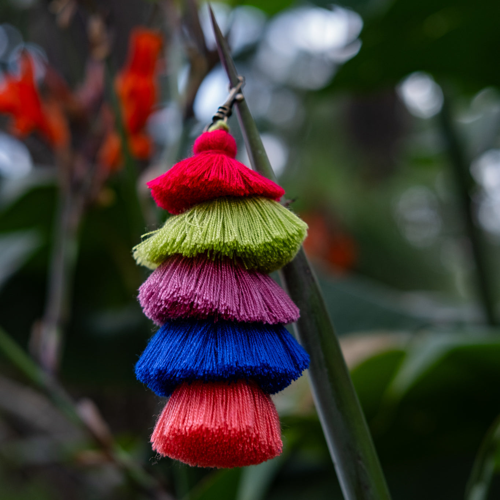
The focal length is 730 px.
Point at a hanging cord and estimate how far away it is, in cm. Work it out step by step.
Location: (227, 107)
Edge pixels: (209, 131), (244, 79)
Size in the image = √((244 − 209)² + (131 − 79)²) = 63 px
Physical size ≈ 2.3 cm
Depth = focal length × physical size / size in the image = 730 × 2.3 / 63 = 26.7 cm
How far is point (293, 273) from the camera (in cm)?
26.3
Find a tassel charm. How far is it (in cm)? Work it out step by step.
Location: (220, 308)
Edge pixels: (220, 464), (241, 80)
Size in the image = √((241 − 220)² + (464 − 80)²) = 385 px
Physical size ≈ 13.0 cm
Depth = focal length × physical size / size in the image = 730 × 13.0 / 385 = 24.6 cm
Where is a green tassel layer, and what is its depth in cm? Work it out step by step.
Location: (227, 233)
Edge pixels: (134, 247), (307, 227)
Size in the image = √((307 − 134)² + (247 − 227)²) = 174 px
Physical size ≈ 5.9 cm
Depth = focal length × physical size / size in the image = 730 × 5.9 / 174 = 24.8 cm
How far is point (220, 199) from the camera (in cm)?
25.9
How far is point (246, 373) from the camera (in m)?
0.24
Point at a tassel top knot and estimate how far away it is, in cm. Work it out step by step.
Location: (216, 143)
Edge pixels: (194, 142), (235, 144)
Size in the image = √((235 − 194)² + (144 − 142)²) = 41 px
Physical size ≈ 1.5 cm
Depth = focal length × physical size / size in the image = 730 × 1.5 / 41 = 26.7 cm
